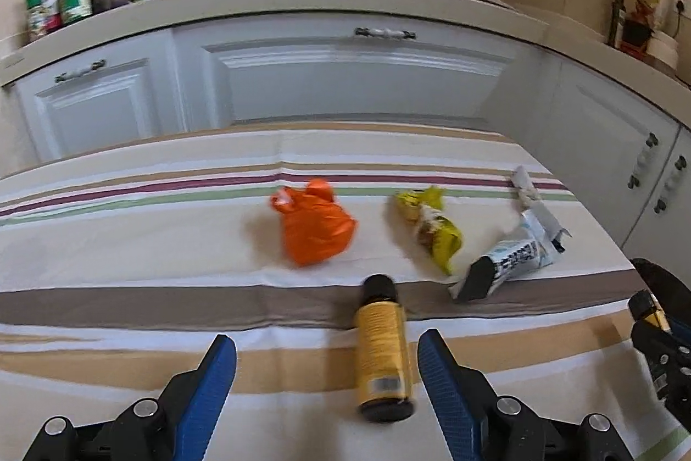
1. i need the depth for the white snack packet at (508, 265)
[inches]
6.2 in
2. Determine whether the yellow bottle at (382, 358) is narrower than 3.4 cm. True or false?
True
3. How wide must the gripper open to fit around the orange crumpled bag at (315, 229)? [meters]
0.040 m
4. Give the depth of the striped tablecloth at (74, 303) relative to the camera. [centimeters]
16.9 cm
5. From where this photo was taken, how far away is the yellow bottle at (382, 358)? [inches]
5.2 in
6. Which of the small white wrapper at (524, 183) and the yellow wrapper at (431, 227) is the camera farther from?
The small white wrapper
